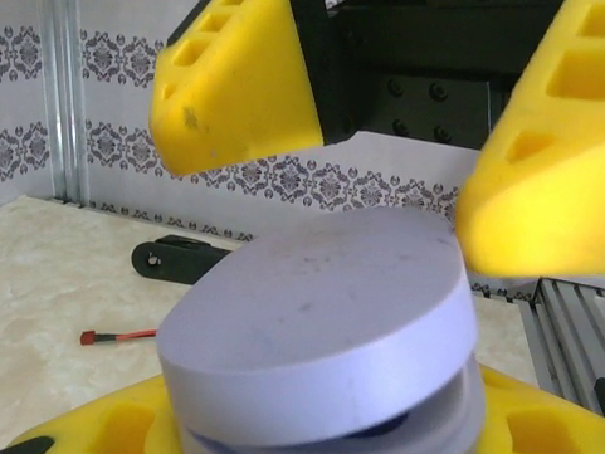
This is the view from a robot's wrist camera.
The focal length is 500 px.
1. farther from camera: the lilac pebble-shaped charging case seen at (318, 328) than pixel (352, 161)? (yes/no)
No
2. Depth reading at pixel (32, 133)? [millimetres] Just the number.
730
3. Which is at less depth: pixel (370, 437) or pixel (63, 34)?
pixel (370, 437)
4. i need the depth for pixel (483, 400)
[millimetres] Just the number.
61
